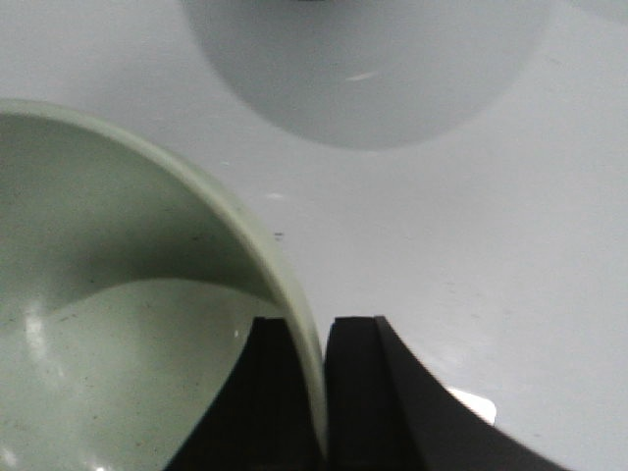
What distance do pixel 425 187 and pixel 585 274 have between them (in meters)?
0.079

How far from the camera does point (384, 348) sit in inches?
3.86

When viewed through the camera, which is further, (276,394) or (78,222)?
(78,222)

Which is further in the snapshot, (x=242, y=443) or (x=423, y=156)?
(x=423, y=156)

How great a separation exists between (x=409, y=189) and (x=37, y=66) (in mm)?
196

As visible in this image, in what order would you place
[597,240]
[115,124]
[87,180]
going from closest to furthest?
[87,180], [597,240], [115,124]

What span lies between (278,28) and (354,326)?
0.170 m

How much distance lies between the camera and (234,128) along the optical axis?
0.234m

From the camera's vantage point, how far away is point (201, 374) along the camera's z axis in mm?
156

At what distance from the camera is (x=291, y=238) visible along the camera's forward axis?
0.754 feet

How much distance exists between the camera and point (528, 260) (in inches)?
8.56

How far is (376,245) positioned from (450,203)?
0.039m

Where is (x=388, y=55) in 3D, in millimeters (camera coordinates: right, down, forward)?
(36, -78, 225)

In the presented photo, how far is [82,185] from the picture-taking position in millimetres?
142

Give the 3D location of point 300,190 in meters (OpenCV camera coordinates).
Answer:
(-0.005, -0.016, 0.230)

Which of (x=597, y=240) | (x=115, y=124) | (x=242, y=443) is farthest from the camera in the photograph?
(x=115, y=124)

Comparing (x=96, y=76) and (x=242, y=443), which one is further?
(x=96, y=76)

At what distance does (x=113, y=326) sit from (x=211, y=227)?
0.046 metres

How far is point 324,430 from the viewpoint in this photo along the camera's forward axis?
0.080 metres

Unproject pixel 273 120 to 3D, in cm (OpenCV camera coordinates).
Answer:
(-1.8, -5.0, 23.1)

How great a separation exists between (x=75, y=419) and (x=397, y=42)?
19.7 centimetres

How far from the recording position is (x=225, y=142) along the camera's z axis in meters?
0.234

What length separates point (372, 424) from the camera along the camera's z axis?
7.9 cm
